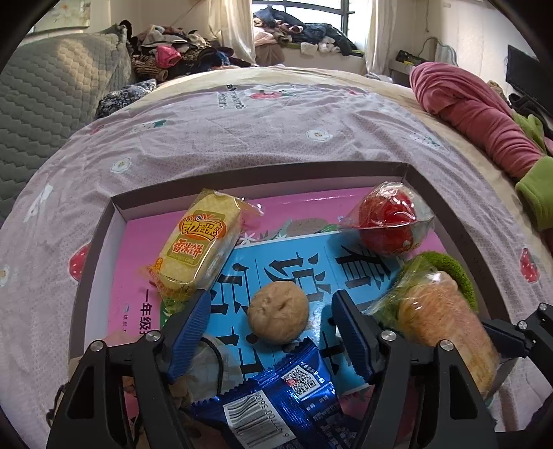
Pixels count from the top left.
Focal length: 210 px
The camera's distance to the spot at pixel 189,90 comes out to 59.2 centimetres.
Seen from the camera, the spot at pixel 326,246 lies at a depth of 15.7 centimetres.
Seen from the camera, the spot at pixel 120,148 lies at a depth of 26.2 centimetres.
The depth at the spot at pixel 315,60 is 183.4 centimetres.
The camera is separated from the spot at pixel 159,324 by 11.7 centimetres.
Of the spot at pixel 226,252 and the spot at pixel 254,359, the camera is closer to the spot at pixel 254,359.
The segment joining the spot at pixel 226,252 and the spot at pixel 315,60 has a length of 272.4 centimetres.
